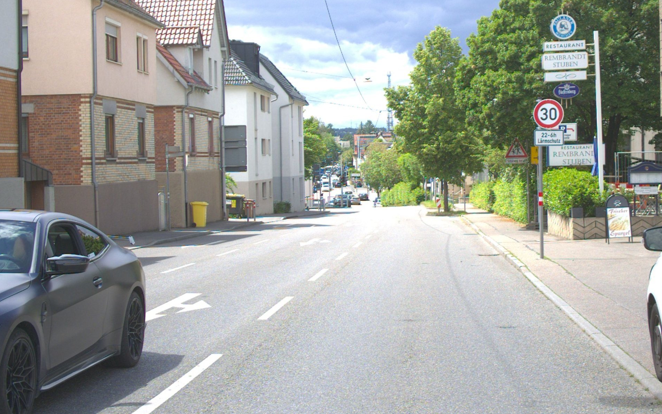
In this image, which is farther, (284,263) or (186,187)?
(186,187)

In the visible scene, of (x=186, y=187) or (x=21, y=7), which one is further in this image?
(x=186, y=187)

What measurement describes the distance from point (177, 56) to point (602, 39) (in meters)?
18.7

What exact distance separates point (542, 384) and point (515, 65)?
32.0 m

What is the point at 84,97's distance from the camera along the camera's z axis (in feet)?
120

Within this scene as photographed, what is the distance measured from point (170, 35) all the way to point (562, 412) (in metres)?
44.8

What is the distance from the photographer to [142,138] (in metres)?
41.6

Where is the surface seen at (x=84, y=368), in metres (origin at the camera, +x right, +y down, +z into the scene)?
(-1.87, 1.22, 9.09)

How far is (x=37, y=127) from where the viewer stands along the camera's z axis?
121 feet

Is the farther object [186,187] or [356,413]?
[186,187]

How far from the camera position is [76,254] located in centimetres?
1054

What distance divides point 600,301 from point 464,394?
734 cm

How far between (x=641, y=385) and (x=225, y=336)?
4998 mm

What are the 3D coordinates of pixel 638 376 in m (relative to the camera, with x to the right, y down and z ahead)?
(2.58, 1.41, 10.06)

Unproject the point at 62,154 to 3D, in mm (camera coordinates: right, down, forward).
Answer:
(-8248, -1585, 36659)

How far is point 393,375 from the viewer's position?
1032 cm

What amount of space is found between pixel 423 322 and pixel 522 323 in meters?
1.17

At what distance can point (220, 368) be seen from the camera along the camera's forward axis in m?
10.7

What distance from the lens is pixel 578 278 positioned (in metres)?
20.0

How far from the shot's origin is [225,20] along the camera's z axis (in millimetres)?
57447

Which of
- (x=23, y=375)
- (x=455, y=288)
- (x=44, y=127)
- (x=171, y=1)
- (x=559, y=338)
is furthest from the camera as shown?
(x=171, y=1)

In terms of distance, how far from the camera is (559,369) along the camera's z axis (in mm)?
10535

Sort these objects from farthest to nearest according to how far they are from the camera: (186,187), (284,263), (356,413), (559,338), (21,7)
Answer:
(186,187) → (21,7) → (284,263) → (559,338) → (356,413)
